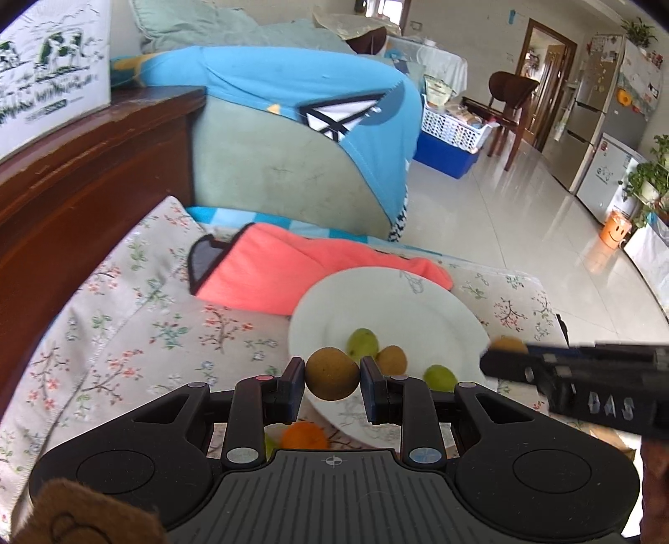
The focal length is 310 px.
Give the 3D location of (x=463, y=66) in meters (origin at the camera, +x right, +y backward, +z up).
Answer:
(0.977, -1.783, 1.696)

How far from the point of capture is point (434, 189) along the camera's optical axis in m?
1.48

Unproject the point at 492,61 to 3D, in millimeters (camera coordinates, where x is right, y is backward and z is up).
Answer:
(2185, -3063, 3173)

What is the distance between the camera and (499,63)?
120.38 inches

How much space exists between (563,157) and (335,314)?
343.6 centimetres

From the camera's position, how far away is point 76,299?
22.6cm

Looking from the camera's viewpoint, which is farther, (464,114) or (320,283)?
(464,114)

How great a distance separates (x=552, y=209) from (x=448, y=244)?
1.35 meters

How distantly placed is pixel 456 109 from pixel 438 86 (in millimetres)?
158

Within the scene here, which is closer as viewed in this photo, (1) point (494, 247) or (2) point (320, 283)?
(2) point (320, 283)

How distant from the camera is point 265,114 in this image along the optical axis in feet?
1.18

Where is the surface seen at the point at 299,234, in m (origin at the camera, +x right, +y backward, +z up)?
(-0.049, -0.424, 0.076)

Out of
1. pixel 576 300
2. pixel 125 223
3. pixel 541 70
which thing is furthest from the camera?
pixel 541 70

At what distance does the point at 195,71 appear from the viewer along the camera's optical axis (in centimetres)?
32.9

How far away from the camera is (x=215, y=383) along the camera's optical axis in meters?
0.24

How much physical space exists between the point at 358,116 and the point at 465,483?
1.263 ft

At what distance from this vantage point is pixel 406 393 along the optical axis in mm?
91

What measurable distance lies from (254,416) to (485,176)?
220.1 centimetres

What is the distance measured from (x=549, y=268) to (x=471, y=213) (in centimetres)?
45.1

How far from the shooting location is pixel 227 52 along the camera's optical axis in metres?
0.32

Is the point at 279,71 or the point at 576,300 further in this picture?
the point at 576,300

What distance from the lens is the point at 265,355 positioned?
0.881ft

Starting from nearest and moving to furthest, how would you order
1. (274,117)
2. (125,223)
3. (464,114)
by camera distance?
1. (125,223)
2. (274,117)
3. (464,114)
